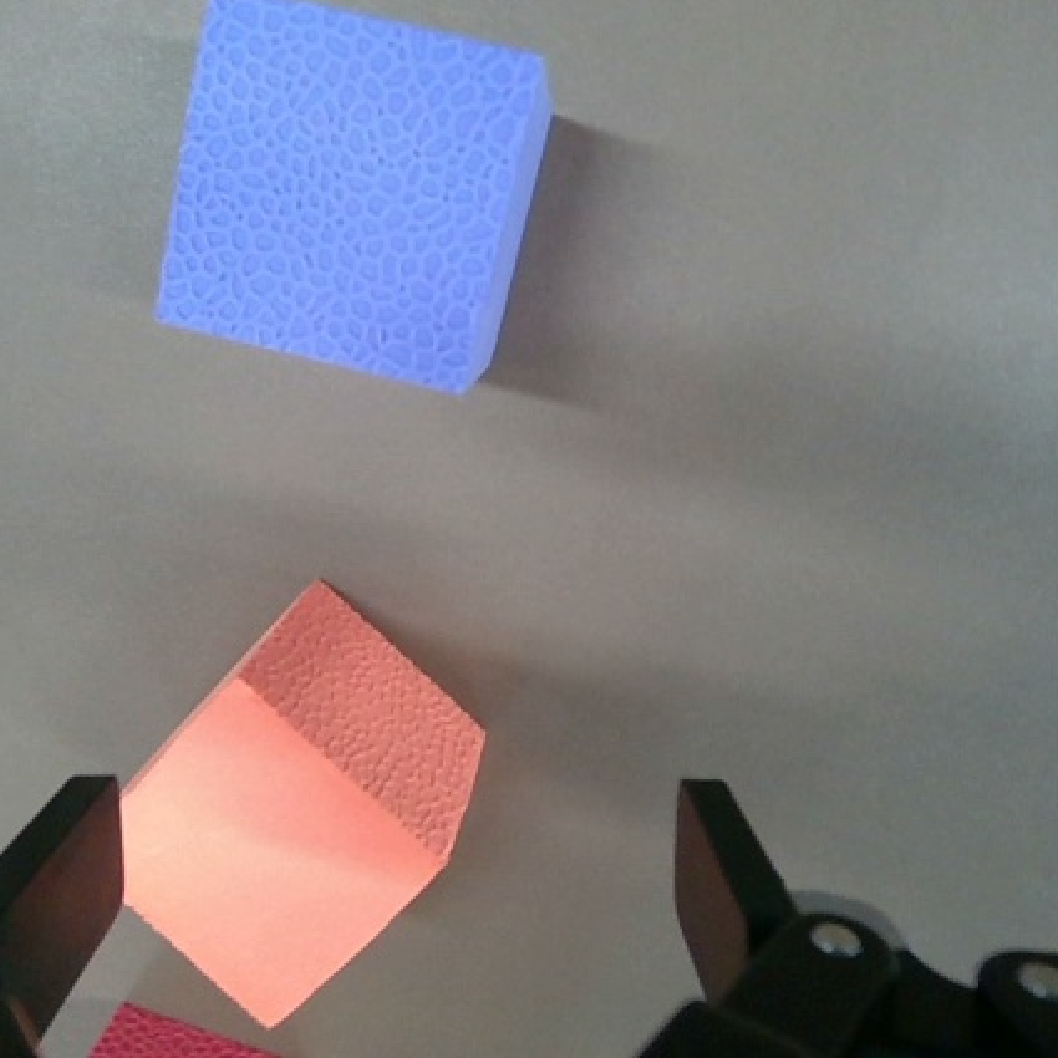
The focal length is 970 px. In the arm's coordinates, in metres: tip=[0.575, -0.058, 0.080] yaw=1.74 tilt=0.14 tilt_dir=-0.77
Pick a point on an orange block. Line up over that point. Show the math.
Orange block: pixel (307, 820)
Spot straight below the gripper: (455, 656)
Offset right in the picture ≈ -0.024 m
Offset up in the picture ≈ -0.013 m
Picture right, in the arm's axes = (cos(yaw), sin(yaw)) = (cos(1.74), sin(1.74)) = (-0.168, 0.986)
Picture up, in the arm's axes = (-sin(yaw), cos(yaw)) = (-0.986, -0.168)
Move = offset right * picture right + offset up * picture up = -0.024 * (-0.168, 0.986) + (-0.013) * (-0.986, -0.168) = (0.017, -0.021) m
Target = tip + move = (0.575, -0.058) + (0.017, -0.021) = (0.592, -0.079) m
Distance to move = sqrt(0.017^2 + (-0.021)^2) = 0.027 m
Lined up before moving (within 0.02 m)? 0.027 >= 0.02, so no
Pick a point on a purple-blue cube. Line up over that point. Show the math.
Purple-blue cube: pixel (354, 190)
Spot straight below the gripper: (455, 656)
Offset right in the picture ≈ -0.008 m
Offset up in the picture ≈ 0.109 m
Picture right, in the arm's axes = (cos(yaw), sin(yaw)) = (cos(1.74), sin(1.74)) = (-0.168, 0.986)
Picture up, in the arm's axes = (-sin(yaw), cos(yaw)) = (-0.986, -0.168)
Move = offset right * picture right + offset up * picture up = -0.008 * (-0.168, 0.986) + 0.109 * (-0.986, -0.168) = (-0.106, -0.026) m
Target = tip + move = (0.575, -0.058) + (-0.106, -0.026) = (0.469, -0.084) m
Distance to move = sqrt((-0.106)^2 + (-0.026)^2) = 0.109 m
Lined up before moving (within 0.02 m)? 0.109 >= 0.02, so no
